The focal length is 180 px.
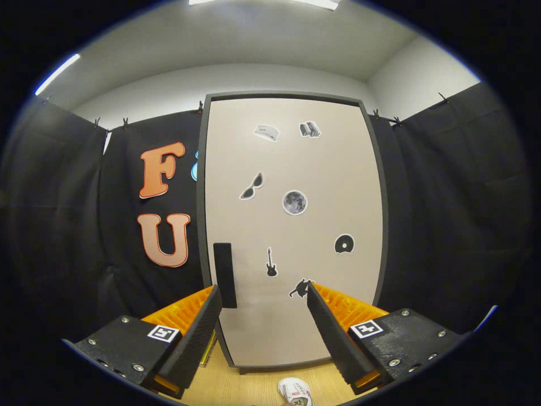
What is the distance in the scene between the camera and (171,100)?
4.173 ft

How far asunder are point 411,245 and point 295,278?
1010 mm

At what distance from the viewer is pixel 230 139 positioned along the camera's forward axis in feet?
1.08

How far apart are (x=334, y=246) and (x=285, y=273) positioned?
10.6cm

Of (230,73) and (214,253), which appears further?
(230,73)

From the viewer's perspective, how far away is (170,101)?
50.00 inches

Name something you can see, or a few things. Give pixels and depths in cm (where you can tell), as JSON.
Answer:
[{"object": "wooden floor", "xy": [231, 386]}, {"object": "dark vertical handle", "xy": [225, 274], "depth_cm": 28.2}, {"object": "tall shoe cabinet", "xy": [288, 168], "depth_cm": 32.8}, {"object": "white shoe", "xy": [295, 391]}]

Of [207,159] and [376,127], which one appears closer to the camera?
[207,159]

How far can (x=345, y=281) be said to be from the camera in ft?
1.03

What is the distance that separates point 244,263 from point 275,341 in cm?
23.5

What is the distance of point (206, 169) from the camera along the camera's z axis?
1.054ft

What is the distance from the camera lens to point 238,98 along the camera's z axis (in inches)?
13.36

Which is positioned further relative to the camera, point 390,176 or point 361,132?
point 390,176

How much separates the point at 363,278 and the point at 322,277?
0.10m

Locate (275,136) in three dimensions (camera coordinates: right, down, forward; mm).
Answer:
(12, -145, 333)

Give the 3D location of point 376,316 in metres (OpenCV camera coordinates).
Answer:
(0.067, 0.077, 0.078)

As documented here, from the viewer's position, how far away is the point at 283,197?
0.32 metres

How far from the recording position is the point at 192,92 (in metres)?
1.30
